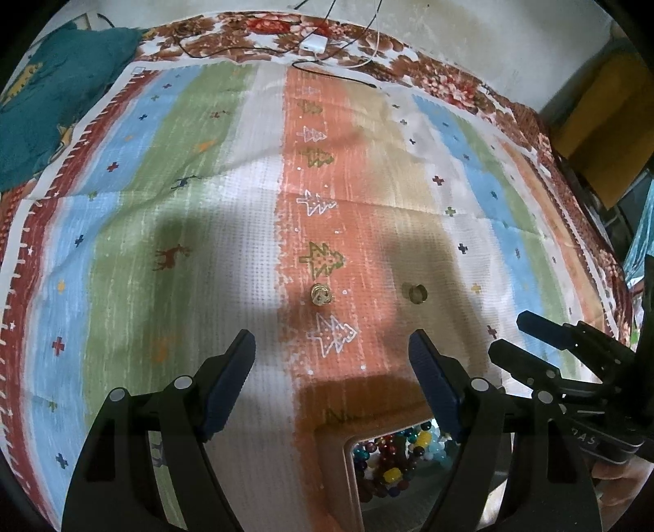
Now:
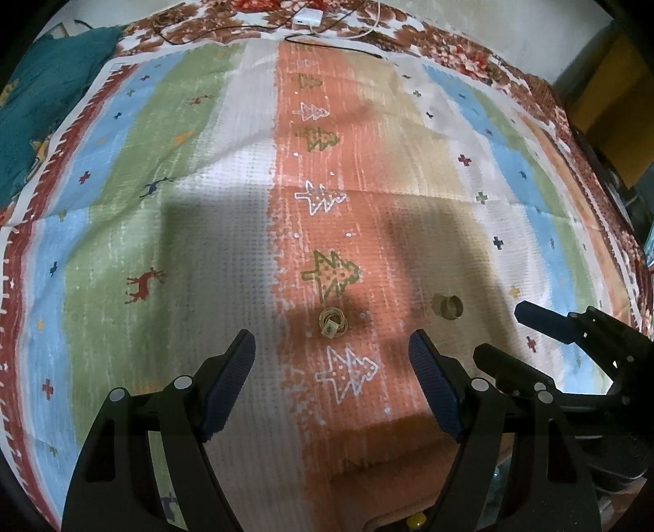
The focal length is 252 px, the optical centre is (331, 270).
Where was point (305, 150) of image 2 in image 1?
[306, 166]
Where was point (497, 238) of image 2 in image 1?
[462, 245]
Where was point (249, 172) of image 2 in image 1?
[262, 179]
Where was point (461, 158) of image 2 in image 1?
[435, 178]
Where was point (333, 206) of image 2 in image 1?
[325, 210]
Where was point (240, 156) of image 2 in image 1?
[256, 165]
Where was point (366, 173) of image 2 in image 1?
[353, 187]
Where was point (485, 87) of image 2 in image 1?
[470, 116]
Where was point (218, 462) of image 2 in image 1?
hidden
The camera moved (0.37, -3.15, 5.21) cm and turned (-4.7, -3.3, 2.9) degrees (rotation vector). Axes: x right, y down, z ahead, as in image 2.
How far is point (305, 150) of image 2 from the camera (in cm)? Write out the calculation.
Same point in image 1: (306, 166)
Lens distortion: too large to triangulate
Estimated depth ≈ 20.9 cm
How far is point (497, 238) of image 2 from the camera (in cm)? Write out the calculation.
Same point in image 1: (462, 245)
Lens distortion: too large to triangulate
Estimated depth ≈ 23.1 cm
